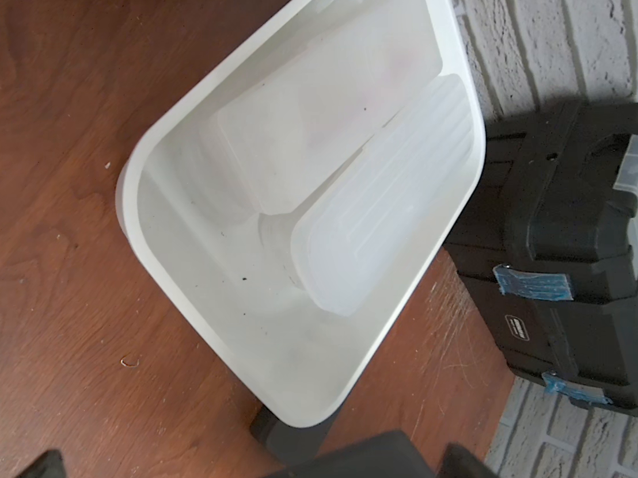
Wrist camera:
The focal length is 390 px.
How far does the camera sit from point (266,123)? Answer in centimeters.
22.6 cm
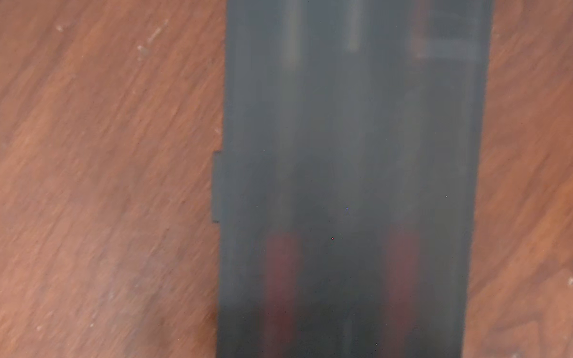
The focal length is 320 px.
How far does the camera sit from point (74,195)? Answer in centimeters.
11.8 cm
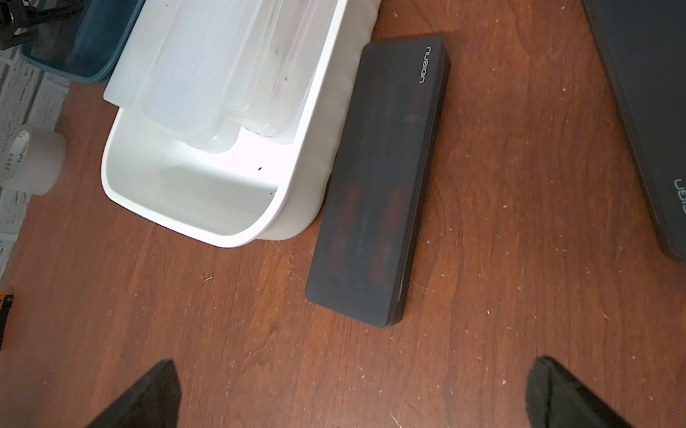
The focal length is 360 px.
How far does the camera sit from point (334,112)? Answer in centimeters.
26.3 cm
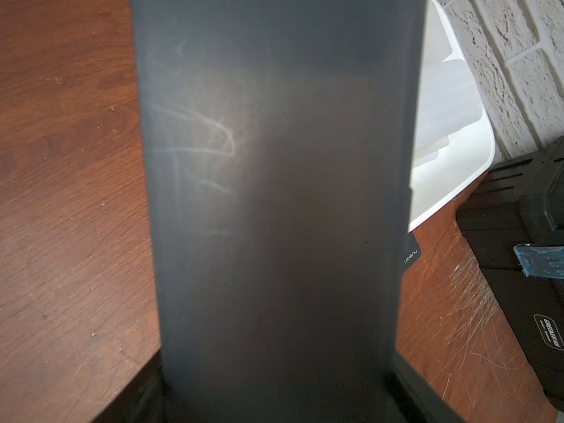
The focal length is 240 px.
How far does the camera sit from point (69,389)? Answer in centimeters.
18.6 cm
